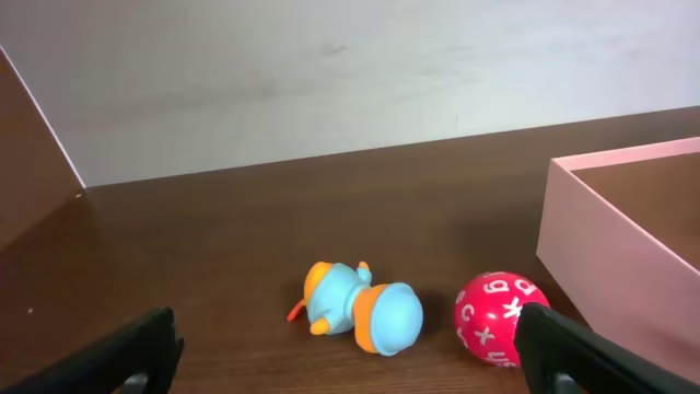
**Question:** camera frame (x right, y forward, z up): where is the red ball relative to the fingertip point, in m?
**Answer:** (0.095, 0.142, -0.034)

**Question:** What translation, in m, carries the fingertip point onto the blue-and-orange duck toy? Express it along the camera axes: x right, y forward, z up.
**Answer:** (0.021, 0.158, -0.046)

